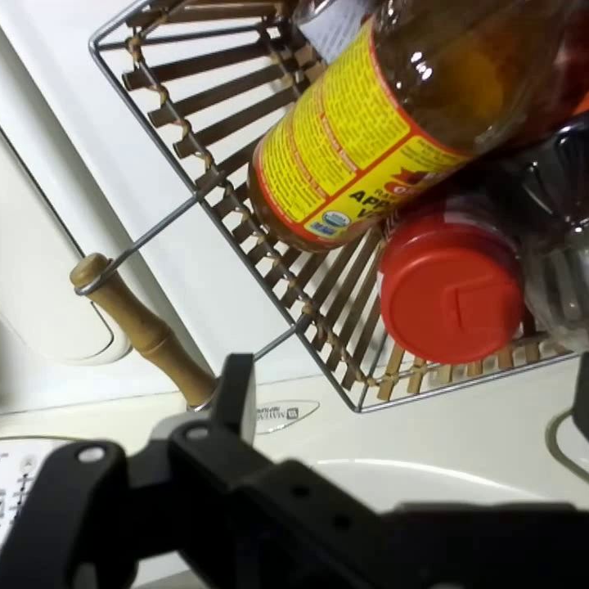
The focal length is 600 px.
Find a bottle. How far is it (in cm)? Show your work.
Pixel: (413, 105)
Opposite edges: (347, 49), (471, 159)
Size in pixels = sqrt((471 - 347)^2 + (159 - 49)^2) = 166 px
Actual size: about 6.5 cm
Depth = focal length * actual size / size in pixels = 600 * 6.5 / 166 = 23.5 cm
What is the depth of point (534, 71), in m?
0.227
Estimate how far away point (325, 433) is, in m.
0.470
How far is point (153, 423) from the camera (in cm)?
53.1
